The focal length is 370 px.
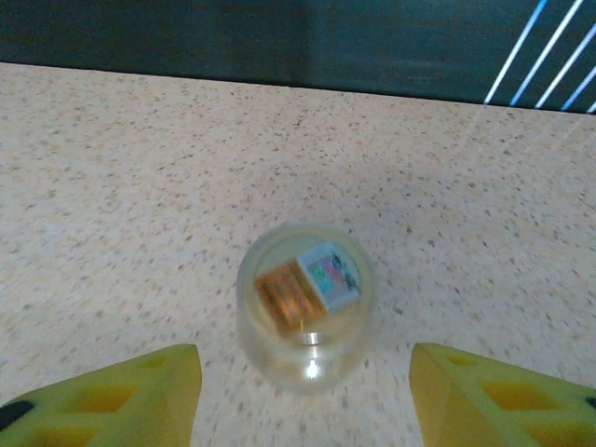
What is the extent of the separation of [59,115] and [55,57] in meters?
0.053

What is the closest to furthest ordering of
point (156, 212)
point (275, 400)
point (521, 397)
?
point (521, 397), point (275, 400), point (156, 212)

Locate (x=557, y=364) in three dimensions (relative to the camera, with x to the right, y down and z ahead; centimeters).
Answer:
(12.9, 6.9, 18.0)

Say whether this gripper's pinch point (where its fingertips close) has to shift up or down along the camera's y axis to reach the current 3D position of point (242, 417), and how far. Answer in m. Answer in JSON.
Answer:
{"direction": "down", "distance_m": 0.055}

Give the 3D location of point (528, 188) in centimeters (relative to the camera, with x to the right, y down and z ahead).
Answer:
(14.6, -2.5, 23.0)

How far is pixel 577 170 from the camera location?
0.776 feet

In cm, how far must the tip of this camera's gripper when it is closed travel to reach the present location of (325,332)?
0.9

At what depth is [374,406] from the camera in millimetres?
172

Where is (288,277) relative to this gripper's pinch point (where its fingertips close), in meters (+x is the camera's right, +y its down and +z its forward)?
(-0.004, -0.021, 0.008)

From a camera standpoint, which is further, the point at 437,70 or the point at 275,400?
the point at 437,70

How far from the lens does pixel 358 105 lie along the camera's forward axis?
26.3 centimetres

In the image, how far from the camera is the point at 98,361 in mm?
181

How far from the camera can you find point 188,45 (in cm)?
25.4

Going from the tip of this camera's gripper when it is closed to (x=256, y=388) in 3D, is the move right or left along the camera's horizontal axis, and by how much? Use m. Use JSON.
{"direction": "left", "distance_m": 0.022}

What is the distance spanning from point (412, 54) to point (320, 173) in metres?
0.101

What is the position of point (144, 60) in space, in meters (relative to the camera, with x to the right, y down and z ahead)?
(-0.115, -0.124, 0.268)

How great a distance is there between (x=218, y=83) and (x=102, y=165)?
10.3cm

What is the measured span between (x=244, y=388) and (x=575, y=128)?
27.7cm

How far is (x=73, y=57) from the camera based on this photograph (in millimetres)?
274

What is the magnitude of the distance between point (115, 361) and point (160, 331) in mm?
26

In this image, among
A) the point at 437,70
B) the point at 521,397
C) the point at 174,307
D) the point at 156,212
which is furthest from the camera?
the point at 437,70

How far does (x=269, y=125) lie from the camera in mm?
255

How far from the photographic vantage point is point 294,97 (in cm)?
26.7

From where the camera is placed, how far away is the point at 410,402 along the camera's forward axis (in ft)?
0.566

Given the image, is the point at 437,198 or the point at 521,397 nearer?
the point at 521,397

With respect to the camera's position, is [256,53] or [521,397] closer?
[521,397]

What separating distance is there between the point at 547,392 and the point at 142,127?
26.3 centimetres
